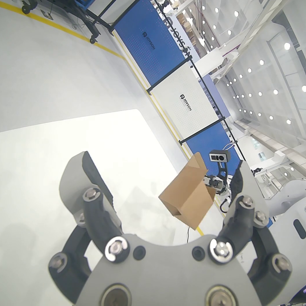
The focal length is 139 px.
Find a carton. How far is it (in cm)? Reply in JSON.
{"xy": [190, 197], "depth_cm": 28.5}
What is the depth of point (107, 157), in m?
0.470
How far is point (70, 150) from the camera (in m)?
0.364
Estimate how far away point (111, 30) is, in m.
2.891
